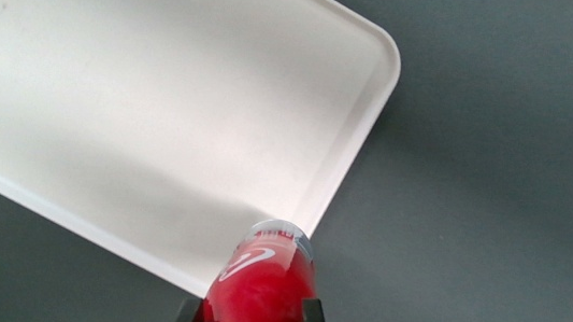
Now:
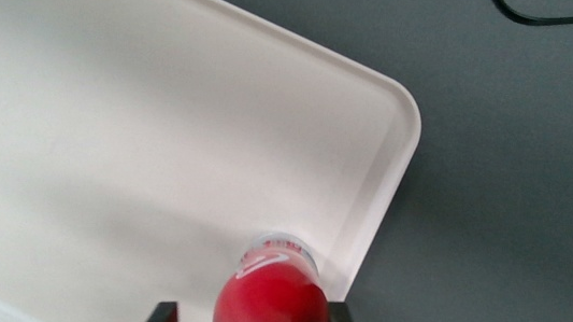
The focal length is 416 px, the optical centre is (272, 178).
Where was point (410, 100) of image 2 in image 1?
[393, 46]
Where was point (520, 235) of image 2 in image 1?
[472, 165]
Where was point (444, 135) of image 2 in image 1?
[419, 78]
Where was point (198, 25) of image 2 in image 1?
out of view
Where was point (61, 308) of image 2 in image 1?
[90, 204]
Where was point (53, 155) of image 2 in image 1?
[85, 74]
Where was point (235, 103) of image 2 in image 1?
[246, 39]
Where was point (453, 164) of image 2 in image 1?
[423, 103]
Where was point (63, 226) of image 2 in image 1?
[94, 136]
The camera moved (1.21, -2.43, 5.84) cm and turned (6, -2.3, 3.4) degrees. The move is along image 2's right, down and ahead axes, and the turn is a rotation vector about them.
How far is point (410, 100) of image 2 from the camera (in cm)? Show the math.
In image 1: (393, 46)
Lens distortion: small
With the camera's turn undone = (393, 46) rotated by (-6, 2.3, -3.4) degrees = (401, 84)
Disparity in y = 84 - 100 = -16 px
Pixels from centre = 84 - 178 = -94 px
Depth = (focal length * move down - pixels from centre * move ahead) / disparity = (416 * (-2.43) - (-94) * 5.84) / (-16) = (-1010.88 - (-548.96)) / (-16) = -461.92 / (-16) = 28.9 cm
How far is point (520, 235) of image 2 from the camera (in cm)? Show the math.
In image 1: (472, 165)
Lens distortion: small
With the camera's turn undone = (472, 165) rotated by (-6, 2.3, -3.4) degrees = (493, 196)
Disparity in y = 196 - 235 = -39 px
Pixels from centre = 196 - 178 = 18 px
Depth = (focal length * move down - pixels from centre * move ahead) / disparity = (416 * (-2.43) - 18 * 5.84) / (-39) = (-1010.88 - 105.12) / (-39) = -1116 / (-39) = 28.6 cm
